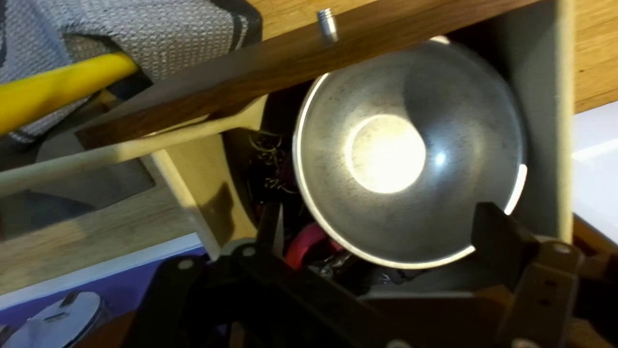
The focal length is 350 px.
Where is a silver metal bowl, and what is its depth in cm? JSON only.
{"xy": [408, 151], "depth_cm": 36.1}
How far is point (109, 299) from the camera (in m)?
1.205
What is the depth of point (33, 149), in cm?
114.8
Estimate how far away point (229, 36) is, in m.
1.038
